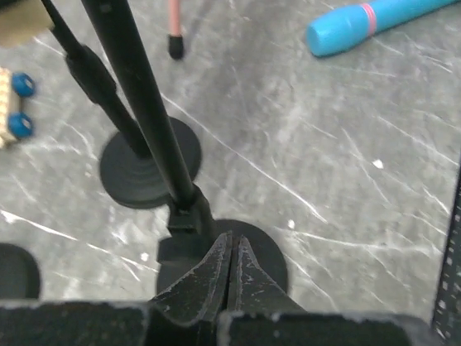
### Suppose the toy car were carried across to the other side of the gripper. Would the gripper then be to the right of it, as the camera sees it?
No.

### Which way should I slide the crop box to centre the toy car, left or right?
Left.

